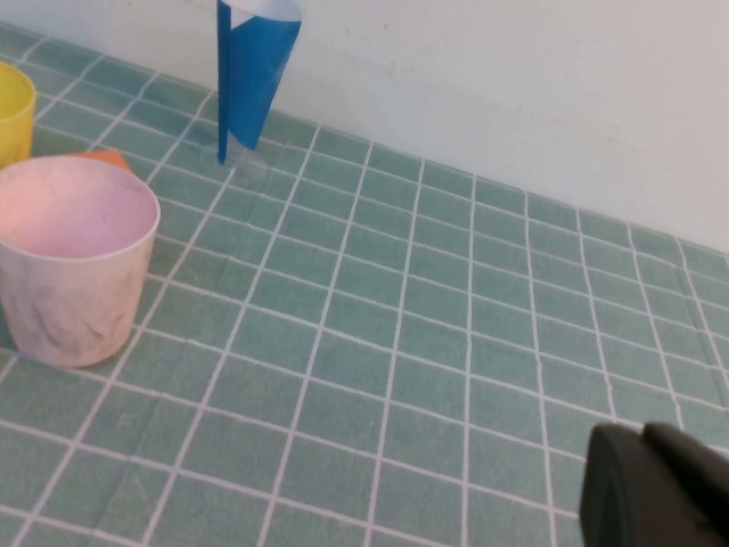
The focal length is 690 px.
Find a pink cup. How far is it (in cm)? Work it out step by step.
Position in the image: (80, 219)
Edges: (80, 158), (80, 366)
Apparent size = 366 − 158 = 208 px
Actual size ≈ 10.8 cm
Depth = focal length × actual size / apparent size = 690 × 10.8 / 208 = 35.8 cm
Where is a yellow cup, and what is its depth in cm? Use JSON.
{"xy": [18, 113], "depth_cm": 37.1}
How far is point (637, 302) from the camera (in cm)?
56.1
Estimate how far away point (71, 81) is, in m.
0.561
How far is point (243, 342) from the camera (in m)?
0.413
